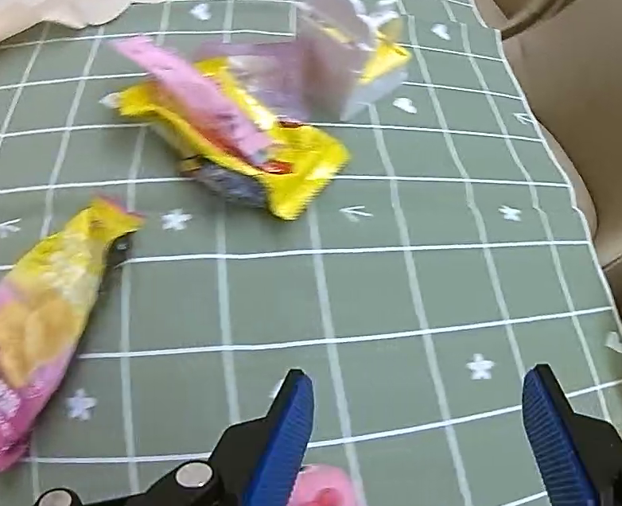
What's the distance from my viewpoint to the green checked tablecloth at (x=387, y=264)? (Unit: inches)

About 10.1 inches

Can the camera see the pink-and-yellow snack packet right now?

Yes

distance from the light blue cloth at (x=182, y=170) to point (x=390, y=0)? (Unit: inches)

This photo doesn't show any light blue cloth.

